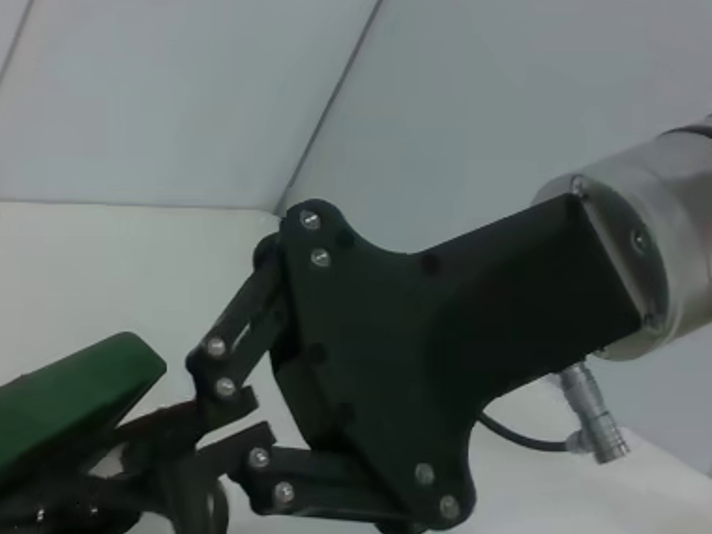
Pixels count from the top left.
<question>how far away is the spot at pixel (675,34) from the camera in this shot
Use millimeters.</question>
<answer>798 mm</answer>
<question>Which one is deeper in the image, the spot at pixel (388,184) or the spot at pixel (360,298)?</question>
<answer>the spot at pixel (388,184)</answer>
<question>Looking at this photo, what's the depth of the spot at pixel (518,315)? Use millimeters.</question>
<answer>295 mm</answer>
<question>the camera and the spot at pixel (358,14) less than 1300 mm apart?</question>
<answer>yes</answer>
